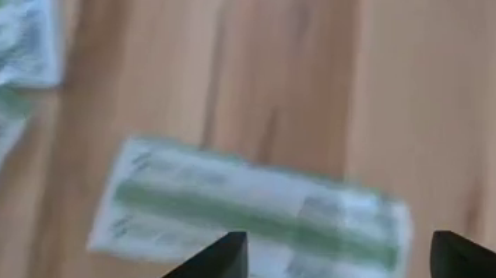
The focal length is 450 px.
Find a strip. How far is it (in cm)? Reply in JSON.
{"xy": [253, 221], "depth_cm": 13.3}
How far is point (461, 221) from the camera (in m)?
0.136
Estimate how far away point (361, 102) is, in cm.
14.0
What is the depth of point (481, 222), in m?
0.137
